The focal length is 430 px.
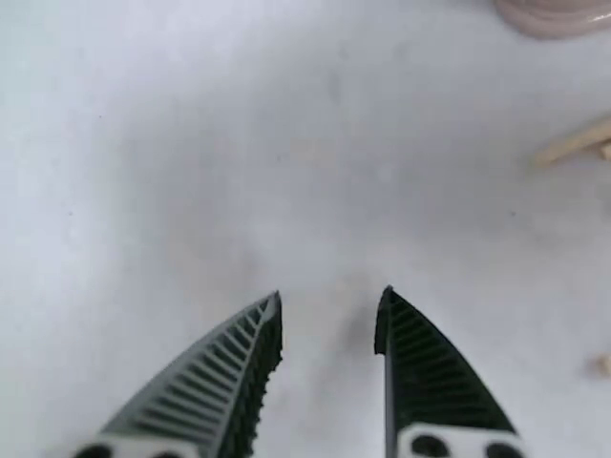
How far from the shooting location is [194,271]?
161 mm

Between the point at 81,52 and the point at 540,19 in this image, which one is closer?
the point at 540,19

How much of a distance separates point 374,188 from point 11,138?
6.25 inches

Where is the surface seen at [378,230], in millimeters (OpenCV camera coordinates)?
(25, 0, 146)

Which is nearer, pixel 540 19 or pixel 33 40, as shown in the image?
pixel 540 19

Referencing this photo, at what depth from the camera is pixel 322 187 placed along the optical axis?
15.2 cm

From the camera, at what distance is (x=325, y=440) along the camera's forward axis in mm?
141

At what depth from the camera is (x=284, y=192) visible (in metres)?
0.156

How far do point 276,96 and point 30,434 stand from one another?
0.536 feet

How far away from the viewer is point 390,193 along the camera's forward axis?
0.481 feet

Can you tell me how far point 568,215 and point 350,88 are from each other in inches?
3.21

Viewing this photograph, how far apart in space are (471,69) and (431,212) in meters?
0.049

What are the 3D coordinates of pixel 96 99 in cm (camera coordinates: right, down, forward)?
(-8.6, -5.4, 17.9)

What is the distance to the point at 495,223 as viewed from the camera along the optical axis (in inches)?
5.42

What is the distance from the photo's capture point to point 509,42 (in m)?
0.141

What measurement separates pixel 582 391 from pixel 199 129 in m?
0.155

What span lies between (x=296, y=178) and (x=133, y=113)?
0.243ft

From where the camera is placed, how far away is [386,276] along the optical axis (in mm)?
145

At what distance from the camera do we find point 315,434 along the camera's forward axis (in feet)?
0.465

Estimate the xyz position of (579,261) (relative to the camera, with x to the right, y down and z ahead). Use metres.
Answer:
(0.083, 0.009, 0.131)
